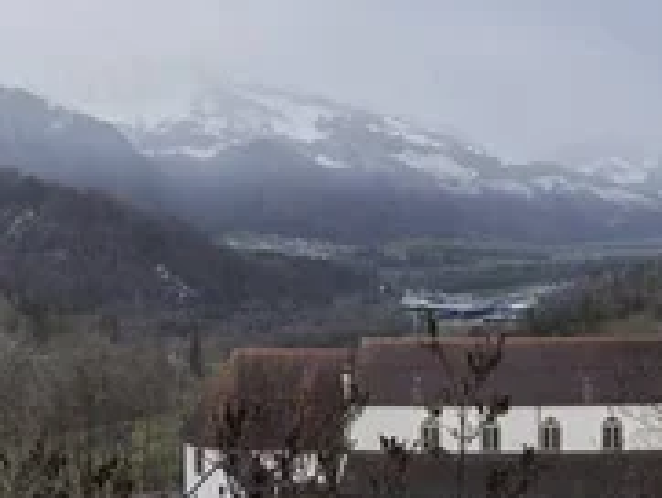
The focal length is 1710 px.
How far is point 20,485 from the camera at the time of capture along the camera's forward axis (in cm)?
539

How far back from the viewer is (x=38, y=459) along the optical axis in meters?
5.05

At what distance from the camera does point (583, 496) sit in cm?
3831

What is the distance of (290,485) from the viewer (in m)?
5.17

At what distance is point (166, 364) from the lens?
7559 centimetres

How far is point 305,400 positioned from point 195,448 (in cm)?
3359

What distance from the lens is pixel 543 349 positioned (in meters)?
40.2

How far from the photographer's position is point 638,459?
3832 centimetres

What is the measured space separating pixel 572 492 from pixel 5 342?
21.2m

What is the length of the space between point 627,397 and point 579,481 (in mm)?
2193

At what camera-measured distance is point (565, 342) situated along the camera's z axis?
4021 centimetres

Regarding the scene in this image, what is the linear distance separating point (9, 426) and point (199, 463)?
6.47 metres

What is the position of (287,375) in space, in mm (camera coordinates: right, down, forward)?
(-990, 2829, 38452)

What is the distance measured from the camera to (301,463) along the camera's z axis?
599 centimetres

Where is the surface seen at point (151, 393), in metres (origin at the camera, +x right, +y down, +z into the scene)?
(-6.84, 5.50, 65.16)

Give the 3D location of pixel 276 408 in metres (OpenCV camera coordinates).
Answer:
(-0.23, 0.65, 7.01)

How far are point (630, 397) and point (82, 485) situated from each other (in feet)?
112

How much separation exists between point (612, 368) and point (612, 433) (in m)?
1.65
